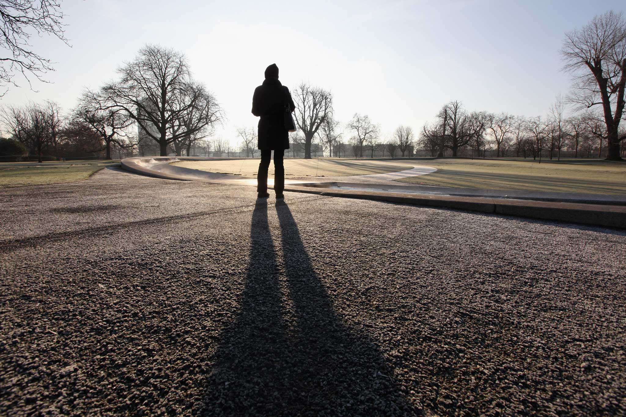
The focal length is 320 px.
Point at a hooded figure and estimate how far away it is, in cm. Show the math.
Location: (272, 129)
Endpoints: (268, 195), (272, 64)
Size in pixels = sqrt((272 - 268)^2 + (195 - 64)^2) = 131 px
True size ≈ 168.0 cm
Distance from the camera = focal length * true size / size in pixels = 320 * 168.0 / 131 = 410.4 cm
